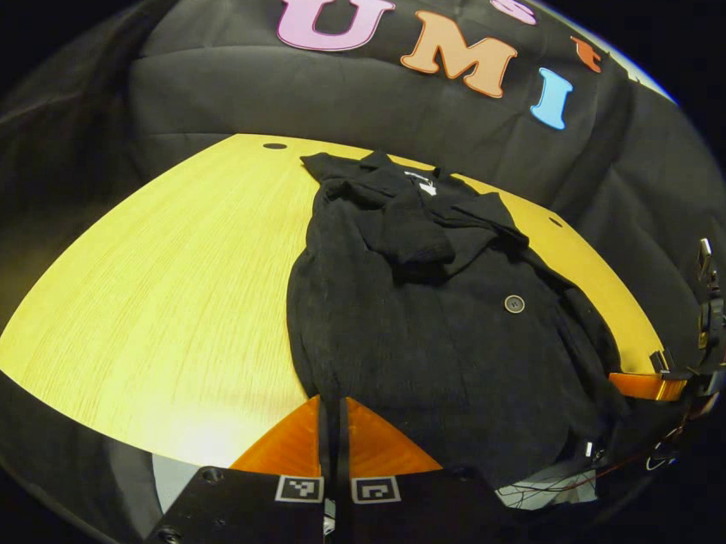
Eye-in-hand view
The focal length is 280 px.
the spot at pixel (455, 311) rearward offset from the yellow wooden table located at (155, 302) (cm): 7.6
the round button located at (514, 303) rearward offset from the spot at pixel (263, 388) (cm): 11.5
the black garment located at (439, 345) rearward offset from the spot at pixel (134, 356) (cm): 7.2
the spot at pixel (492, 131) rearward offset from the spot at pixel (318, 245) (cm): 42.6
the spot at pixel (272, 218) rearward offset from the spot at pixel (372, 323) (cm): 8.6
